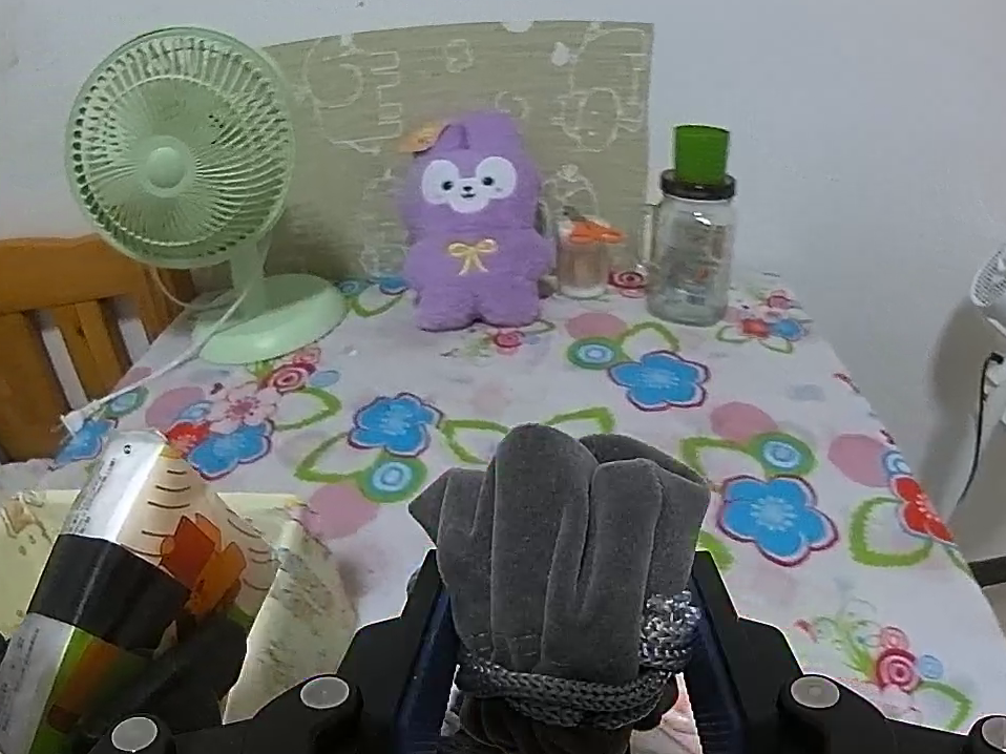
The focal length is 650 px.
* **width across the purple plush:** 12.8 cm.
* **Euclidean the purple plush at (476,262)–the grey drawstring cloth pouch at (569,541):** 52.4 cm.
